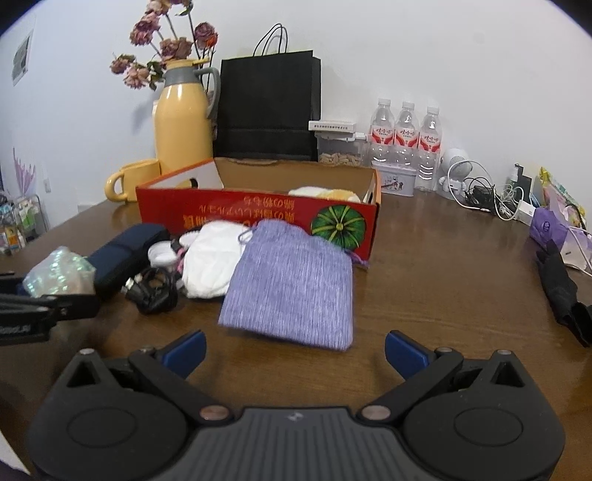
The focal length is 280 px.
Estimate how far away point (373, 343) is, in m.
0.20
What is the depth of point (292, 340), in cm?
20.5
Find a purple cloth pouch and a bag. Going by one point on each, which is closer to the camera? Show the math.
Purple cloth pouch: at (291, 283), depth: about 21.7 cm
Bag: at (270, 96), depth: about 56.8 cm
Comparison: 21.7 < 56.8
Answer: purple cloth pouch
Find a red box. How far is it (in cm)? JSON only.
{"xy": [254, 192], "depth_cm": 29.2}
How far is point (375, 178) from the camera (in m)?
0.40
